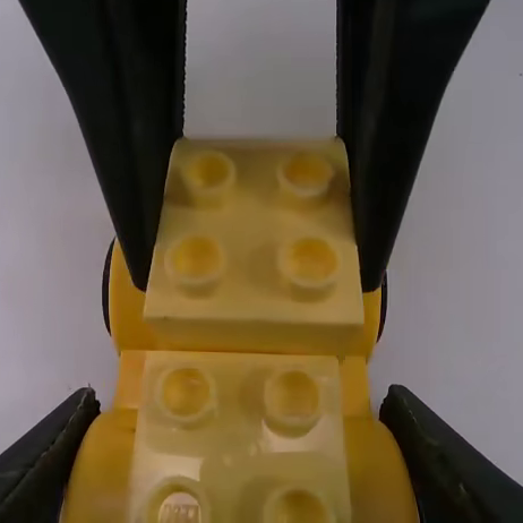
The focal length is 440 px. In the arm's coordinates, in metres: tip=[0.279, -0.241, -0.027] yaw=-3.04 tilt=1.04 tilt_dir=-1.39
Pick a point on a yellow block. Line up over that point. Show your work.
Yellow block: at (255, 268)
Spot straight below the gripper: (230, 415)
Offset right in the picture ≈ 0.009 m
Offset up in the picture ≈ 0.013 m
Picture right, in the arm's axes = (cos(yaw), sin(yaw)) = (cos(-3.04), sin(-3.04)) = (-0.995, -0.101)
Picture up, in the arm's axes = (-sin(yaw), cos(yaw)) = (0.101, -0.995)
Move = offset right · picture right + offset up · picture up = 0.009 · (-0.995, -0.101) + 0.013 · (0.101, -0.995) = (-0.008, -0.014) m
New position = tip + move = (0.279, -0.241) + (-0.008, -0.014) = (0.271, -0.255) m
Distance to move = √((-0.008)² + (-0.014)²) = 0.016 m
Lined up to begin with (within 0.02 m)? 0.016 < 0.02, so yes
